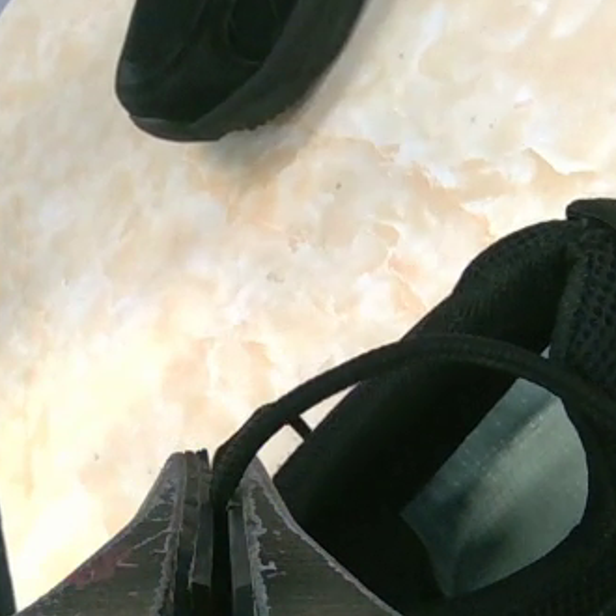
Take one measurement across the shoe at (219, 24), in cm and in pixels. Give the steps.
Real size ≈ 9.5 cm
Endpoints: (129, 24), (353, 24)
Size in the image = 353 - 129 = 224 px
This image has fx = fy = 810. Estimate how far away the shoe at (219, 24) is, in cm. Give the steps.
Distance from the camera = focal length * real size / size in the image = 810 * 9.5 / 224 = 34.4 cm
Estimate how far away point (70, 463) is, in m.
0.395
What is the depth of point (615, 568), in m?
0.132
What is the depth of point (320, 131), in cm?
34.3
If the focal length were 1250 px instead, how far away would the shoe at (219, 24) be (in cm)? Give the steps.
Distance from the camera = focal length * real size / size in the image = 1250 * 9.5 / 224 = 53.0 cm
